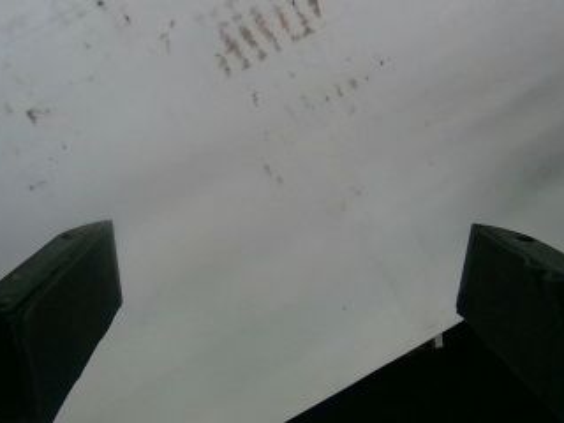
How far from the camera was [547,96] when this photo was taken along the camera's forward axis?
0.898ft

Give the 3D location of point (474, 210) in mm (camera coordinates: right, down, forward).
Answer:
(132, -1, 275)

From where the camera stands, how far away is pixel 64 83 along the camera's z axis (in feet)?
0.697

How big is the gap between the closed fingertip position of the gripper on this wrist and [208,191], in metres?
0.133

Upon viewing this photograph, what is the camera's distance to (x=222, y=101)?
0.231m

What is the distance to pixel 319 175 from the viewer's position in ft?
0.819

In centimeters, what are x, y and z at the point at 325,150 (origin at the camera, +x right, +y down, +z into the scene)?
(2.7, -3.9, 24.8)

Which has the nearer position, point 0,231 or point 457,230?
point 0,231

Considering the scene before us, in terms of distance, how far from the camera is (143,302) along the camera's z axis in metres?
0.239

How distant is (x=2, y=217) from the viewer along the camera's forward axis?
0.215 meters

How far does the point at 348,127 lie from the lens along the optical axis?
0.249 metres

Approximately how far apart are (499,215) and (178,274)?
0.735ft

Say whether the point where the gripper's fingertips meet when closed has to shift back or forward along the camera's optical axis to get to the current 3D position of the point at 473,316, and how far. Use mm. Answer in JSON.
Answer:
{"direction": "back", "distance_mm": 22}

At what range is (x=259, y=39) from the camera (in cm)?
23.1

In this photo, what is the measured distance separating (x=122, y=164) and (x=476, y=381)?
0.382 metres

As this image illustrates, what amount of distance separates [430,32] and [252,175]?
146 mm

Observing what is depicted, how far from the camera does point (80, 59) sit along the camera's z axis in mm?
212

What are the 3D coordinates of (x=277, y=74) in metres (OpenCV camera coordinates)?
(-0.003, -0.084, 0.236)

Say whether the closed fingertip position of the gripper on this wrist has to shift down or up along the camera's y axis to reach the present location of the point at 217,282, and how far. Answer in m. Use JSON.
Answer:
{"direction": "down", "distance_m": 0.039}

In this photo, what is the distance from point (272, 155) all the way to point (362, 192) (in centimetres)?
6.5

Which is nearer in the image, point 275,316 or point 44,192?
point 44,192

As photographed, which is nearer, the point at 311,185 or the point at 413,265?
the point at 311,185

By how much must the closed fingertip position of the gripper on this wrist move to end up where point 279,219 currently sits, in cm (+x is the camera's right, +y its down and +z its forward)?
(-0.2, -0.3, 13.5)

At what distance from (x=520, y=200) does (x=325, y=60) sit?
169mm

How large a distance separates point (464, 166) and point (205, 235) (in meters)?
0.180
